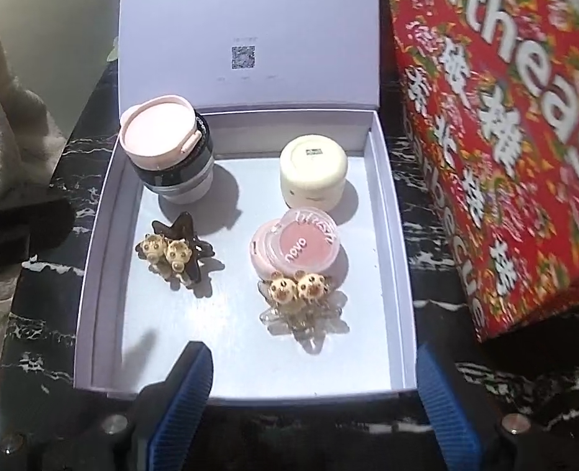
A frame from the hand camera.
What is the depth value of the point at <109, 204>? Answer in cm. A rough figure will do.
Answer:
28
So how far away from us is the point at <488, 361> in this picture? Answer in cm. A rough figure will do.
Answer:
26
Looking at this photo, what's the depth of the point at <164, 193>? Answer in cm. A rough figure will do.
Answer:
29
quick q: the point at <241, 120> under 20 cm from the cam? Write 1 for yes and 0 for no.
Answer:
0
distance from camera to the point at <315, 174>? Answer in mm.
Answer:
281
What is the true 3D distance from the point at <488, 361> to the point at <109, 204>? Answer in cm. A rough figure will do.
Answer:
33
